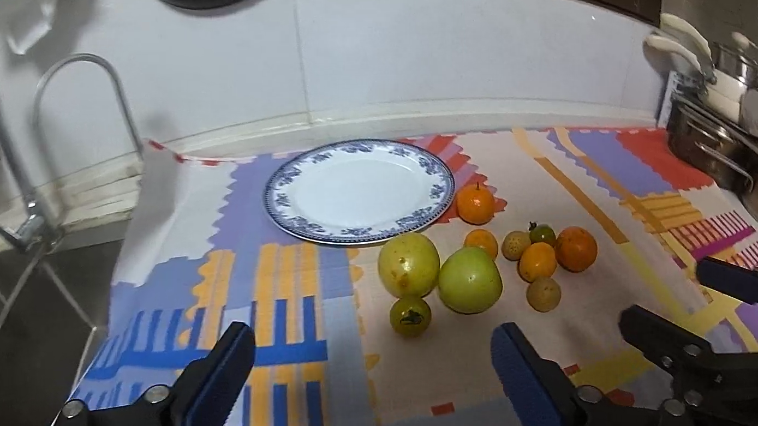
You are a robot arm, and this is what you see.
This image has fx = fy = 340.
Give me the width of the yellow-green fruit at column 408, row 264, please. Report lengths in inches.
1.8 inches
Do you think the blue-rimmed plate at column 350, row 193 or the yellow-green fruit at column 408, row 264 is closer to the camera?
the yellow-green fruit
